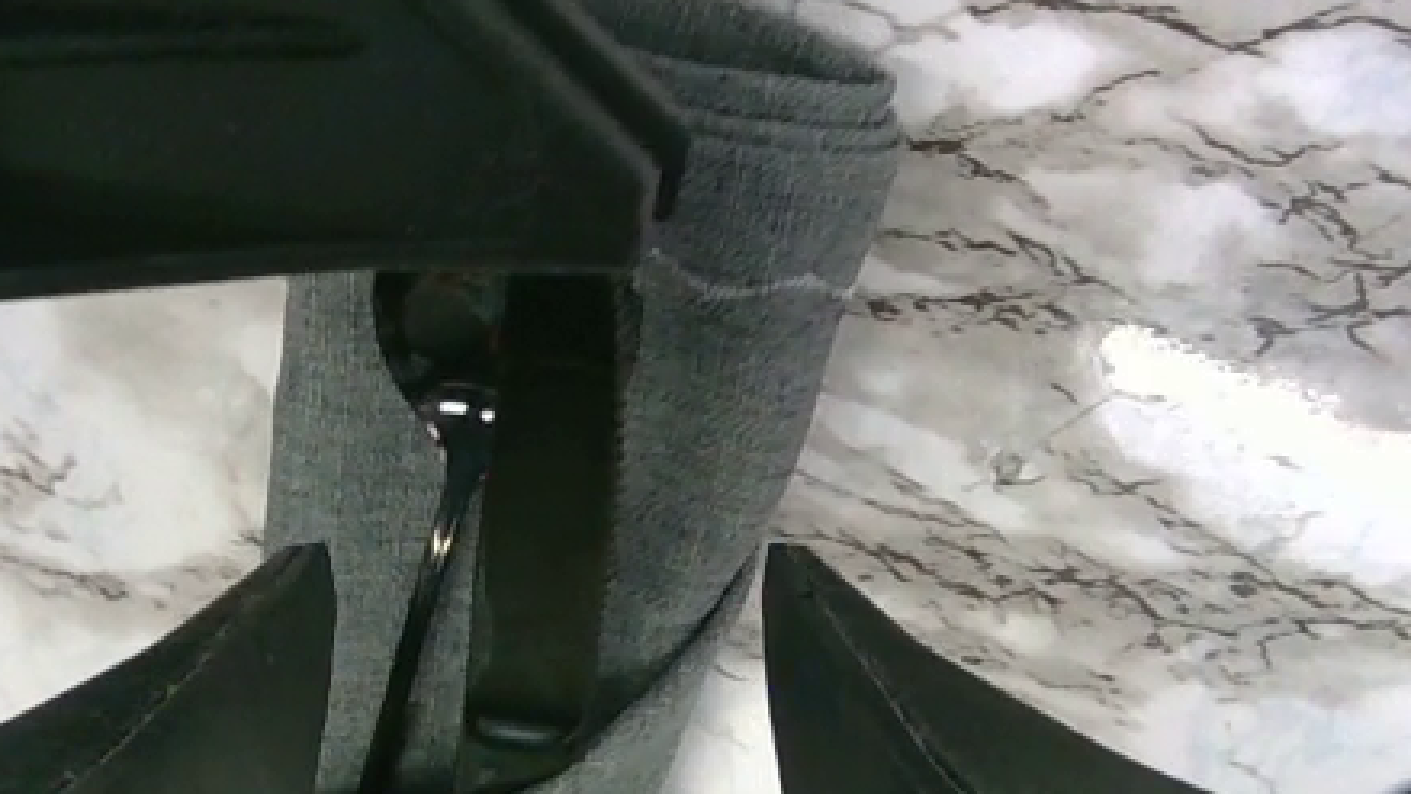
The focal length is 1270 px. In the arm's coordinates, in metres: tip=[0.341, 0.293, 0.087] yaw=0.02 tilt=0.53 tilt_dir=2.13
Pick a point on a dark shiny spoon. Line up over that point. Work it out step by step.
Dark shiny spoon: pixel (435, 319)
Spot straight below the gripper: (605, 480)
Error right in the picture ~ -0.029 m
Error up in the picture ~ 0.016 m
Picture right, in the arm's axes = (cos(yaw), sin(yaw)) = (cos(0.02), sin(0.02)) = (1.000, 0.020)
Picture up, in the arm's axes = (-sin(yaw), cos(yaw)) = (-0.020, 1.000)
Move = error right * picture right + error up * picture up = -0.029 * (1.000, 0.020) + 0.016 * (-0.020, 1.000) = (-0.029, 0.015) m
Goal = tip + move = (0.341, 0.293) + (-0.029, 0.015) = (0.312, 0.308) m
Length of the move = sqrt((-0.029)**2 + 0.015**2) = 0.033 m
Already lined up (within 0.02 m)? 0.033 >= 0.02, so no
